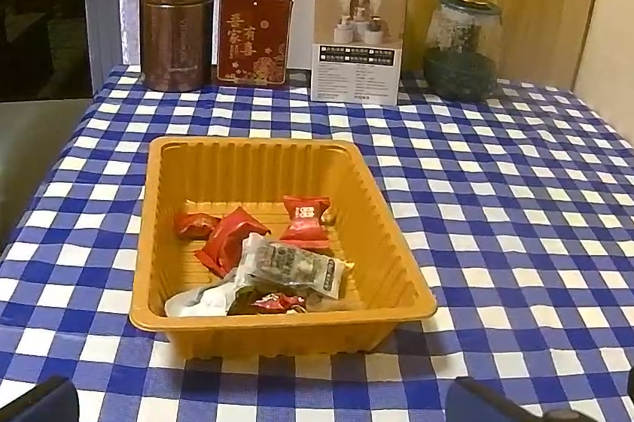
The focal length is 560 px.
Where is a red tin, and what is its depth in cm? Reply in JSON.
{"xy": [254, 32], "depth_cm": 80.0}
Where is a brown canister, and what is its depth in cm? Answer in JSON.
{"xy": [177, 25], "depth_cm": 77.8}
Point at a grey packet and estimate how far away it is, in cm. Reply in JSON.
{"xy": [297, 269], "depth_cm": 46.6}
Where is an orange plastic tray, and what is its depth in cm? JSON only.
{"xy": [158, 190], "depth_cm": 49.2}
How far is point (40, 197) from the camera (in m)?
0.586
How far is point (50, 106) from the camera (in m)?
1.033
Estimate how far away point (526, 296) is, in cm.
48.9
